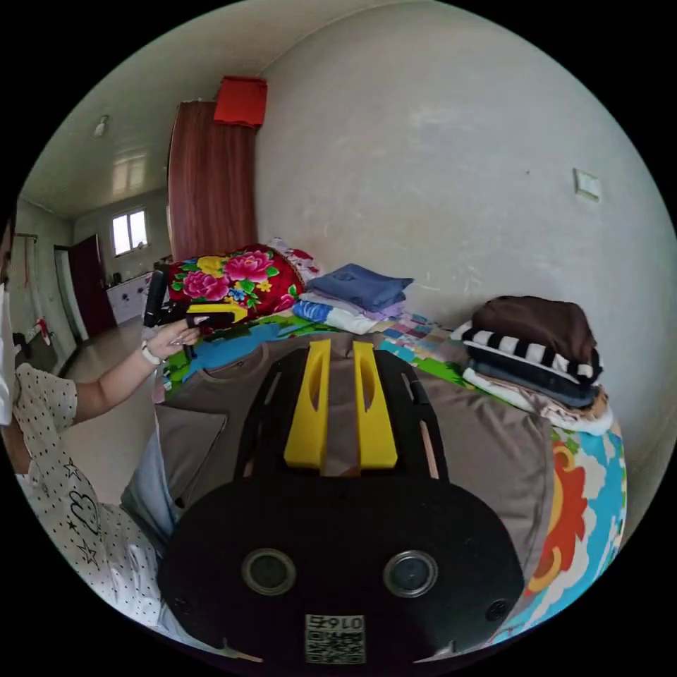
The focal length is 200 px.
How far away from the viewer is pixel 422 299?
967 millimetres

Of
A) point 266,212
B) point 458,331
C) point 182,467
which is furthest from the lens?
point 266,212

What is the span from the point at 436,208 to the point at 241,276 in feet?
3.439

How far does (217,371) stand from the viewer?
0.581 m

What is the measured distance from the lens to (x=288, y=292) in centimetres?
106.8

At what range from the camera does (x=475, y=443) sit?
13.56 inches

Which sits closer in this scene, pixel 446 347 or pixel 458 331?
pixel 458 331

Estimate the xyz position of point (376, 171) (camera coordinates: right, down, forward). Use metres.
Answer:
(0.180, -0.883, 0.772)

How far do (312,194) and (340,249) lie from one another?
1.425 feet

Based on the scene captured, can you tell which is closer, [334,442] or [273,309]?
[334,442]

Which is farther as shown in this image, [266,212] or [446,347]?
[266,212]

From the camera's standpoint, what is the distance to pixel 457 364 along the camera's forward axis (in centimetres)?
63.7

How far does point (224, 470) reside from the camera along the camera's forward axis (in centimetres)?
30.7

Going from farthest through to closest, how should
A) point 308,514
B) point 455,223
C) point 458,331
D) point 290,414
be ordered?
point 455,223 → point 458,331 → point 290,414 → point 308,514

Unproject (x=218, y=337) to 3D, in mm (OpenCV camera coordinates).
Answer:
(-544, -32, 782)

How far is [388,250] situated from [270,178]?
1.187 m

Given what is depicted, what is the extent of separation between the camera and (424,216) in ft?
2.501

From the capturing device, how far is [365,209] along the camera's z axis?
36.12 inches

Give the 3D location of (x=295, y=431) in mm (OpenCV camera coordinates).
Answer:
(-17, 32, 67)

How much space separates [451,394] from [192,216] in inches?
75.33

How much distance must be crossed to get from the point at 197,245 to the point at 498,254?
1938mm

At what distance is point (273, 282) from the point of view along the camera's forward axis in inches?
40.45

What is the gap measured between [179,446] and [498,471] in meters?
0.698
